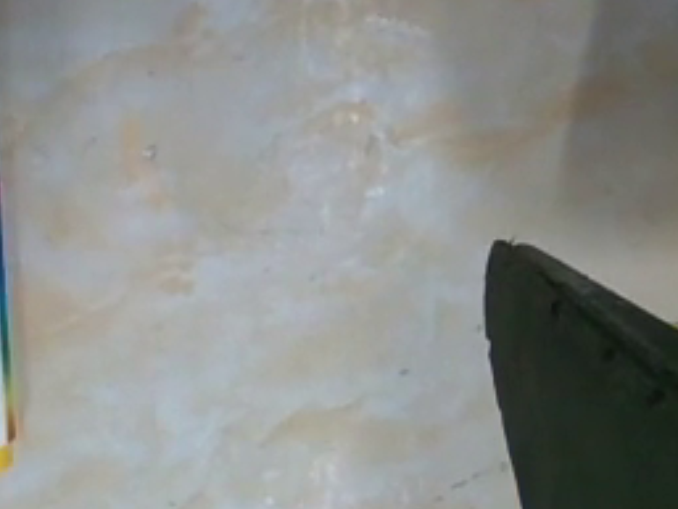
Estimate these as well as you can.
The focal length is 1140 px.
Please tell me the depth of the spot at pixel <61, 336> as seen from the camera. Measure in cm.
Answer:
~22.0 cm
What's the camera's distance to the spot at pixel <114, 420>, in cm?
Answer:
~23.4 cm
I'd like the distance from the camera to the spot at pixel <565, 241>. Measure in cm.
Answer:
~24.6 cm
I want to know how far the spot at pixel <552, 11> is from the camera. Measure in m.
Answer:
~0.218 m
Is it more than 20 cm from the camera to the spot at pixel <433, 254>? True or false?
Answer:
true
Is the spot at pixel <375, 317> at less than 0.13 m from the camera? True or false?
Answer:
false
